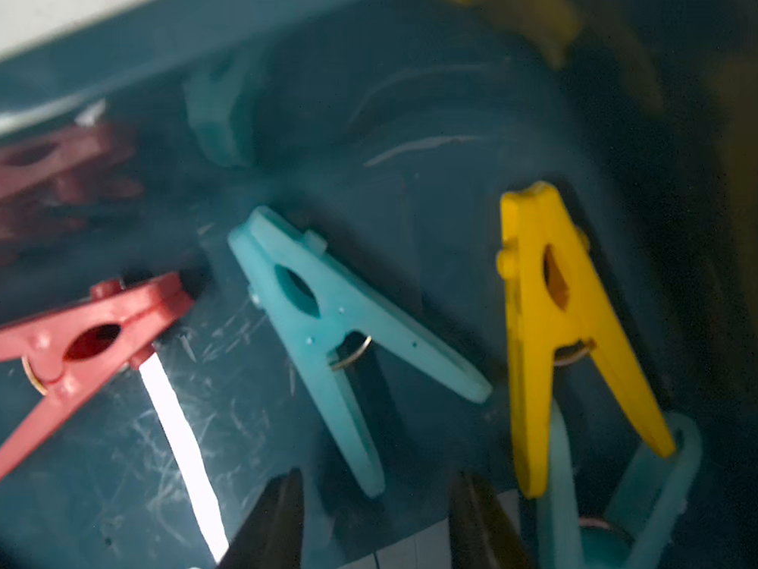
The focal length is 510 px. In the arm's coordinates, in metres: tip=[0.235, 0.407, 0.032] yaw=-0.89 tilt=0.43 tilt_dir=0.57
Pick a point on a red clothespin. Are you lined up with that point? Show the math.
Red clothespin: pixel (74, 347)
Spot straight below the gripper: (383, 477)
Offset right in the picture ≈ -0.060 m
Offset up in the picture ≈ 0.026 m
Picture right, in the arm's axes = (cos(yaw), sin(yaw)) = (cos(-0.89), sin(-0.89)) = (0.629, -0.777)
Picture up, in the arm's axes = (-sin(yaw), cos(yaw)) = (0.777, 0.629)
Move = offset right × picture right + offset up × picture up = -0.060 × (0.629, -0.777) + 0.026 × (0.777, 0.629) = (-0.018, 0.063) m
New position = tip + move = (0.235, 0.407) + (-0.018, 0.063) = (0.217, 0.470) m
Distance to move = √((-0.018)² + 0.063²) = 0.066 m
Lined up (within 0.02 m)? 0.066 ≥ 0.02, so no
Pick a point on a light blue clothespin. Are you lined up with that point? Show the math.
Light blue clothespin: pixel (595, 564)
Spot straight below the gripper: (383, 477)
Offset right in the picture ≈ 0.042 m
Offset up in the picture ≈ -0.016 m
Picture right, in the arm's axes = (cos(yaw), sin(yaw)) = (cos(-0.89), sin(-0.89)) = (0.629, -0.777)
Picture up, in the arm's axes = (-sin(yaw), cos(yaw)) = (0.777, 0.629)
Move = offset right × picture right + offset up × picture up = 0.042 × (0.629, -0.777) + (-0.016) × (0.777, 0.629) = (0.014, -0.043) m
New position = tip + move = (0.235, 0.407) + (0.014, -0.043) = (0.249, 0.364) m
Distance to move = √(0.014² + (-0.043)²) = 0.045 m
Lined up (within 0.02 m)? 0.045 ≥ 0.02, so no
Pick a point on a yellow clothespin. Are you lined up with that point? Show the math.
Yellow clothespin: pixel (559, 312)
Spot straight below the gripper: (383, 477)
Offset right in the picture ≈ 0.033 m
Offset up in the picture ≈ 0.033 m
Picture right, in the arm's axes = (cos(yaw), sin(yaw)) = (cos(-0.89), sin(-0.89)) = (0.629, -0.777)
Picture up, in the arm's axes = (-sin(yaw), cos(yaw)) = (0.777, 0.629)
Move = offset right × picture right + offset up × picture up = 0.033 × (0.629, -0.777) + 0.033 × (0.777, 0.629) = (0.046, -0.005) m
New position = tip + move = (0.235, 0.407) + (0.046, -0.005) = (0.281, 0.402) m
Distance to move = √(0.046² + (-0.005)²) = 0.046 m
Lined up (within 0.02 m)? 0.046 ≥ 0.02, so no
